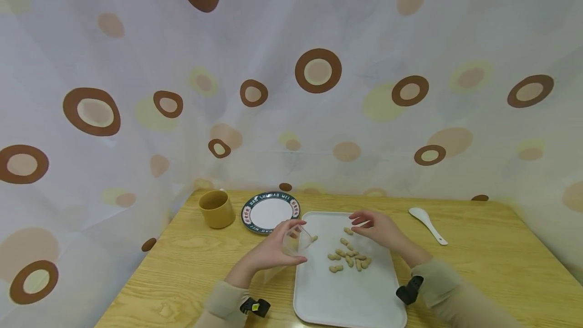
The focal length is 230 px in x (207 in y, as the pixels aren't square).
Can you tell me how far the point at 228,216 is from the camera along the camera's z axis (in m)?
0.64

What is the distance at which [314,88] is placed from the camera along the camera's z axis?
51.9cm

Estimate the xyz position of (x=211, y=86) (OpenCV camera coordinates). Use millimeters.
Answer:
(-178, -206, 535)

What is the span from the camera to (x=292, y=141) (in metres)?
0.62

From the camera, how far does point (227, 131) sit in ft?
2.07

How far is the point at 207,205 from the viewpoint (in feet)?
2.01

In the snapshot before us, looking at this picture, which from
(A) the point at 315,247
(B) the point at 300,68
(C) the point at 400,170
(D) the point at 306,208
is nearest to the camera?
(B) the point at 300,68

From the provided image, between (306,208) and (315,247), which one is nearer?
(315,247)

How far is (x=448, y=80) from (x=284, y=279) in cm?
59.0

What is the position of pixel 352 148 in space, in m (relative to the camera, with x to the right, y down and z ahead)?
(0.179, -0.049, 0.614)

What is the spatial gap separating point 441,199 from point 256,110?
0.62 meters

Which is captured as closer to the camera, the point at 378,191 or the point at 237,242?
the point at 237,242

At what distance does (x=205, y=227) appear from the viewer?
0.66 m

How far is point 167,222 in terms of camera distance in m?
0.68

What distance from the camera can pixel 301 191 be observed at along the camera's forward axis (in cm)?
76.0

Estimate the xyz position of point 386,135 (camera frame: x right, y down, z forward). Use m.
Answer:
(0.255, -0.083, 0.574)

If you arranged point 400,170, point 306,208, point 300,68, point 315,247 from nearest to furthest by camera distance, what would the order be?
point 300,68 < point 315,247 < point 400,170 < point 306,208

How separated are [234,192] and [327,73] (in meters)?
0.51

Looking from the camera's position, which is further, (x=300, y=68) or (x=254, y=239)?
(x=254, y=239)

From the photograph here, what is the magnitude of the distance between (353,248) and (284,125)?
1.277ft

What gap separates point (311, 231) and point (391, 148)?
0.33 m

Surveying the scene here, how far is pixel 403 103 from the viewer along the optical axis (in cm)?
51.2

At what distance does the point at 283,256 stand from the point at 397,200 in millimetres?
448
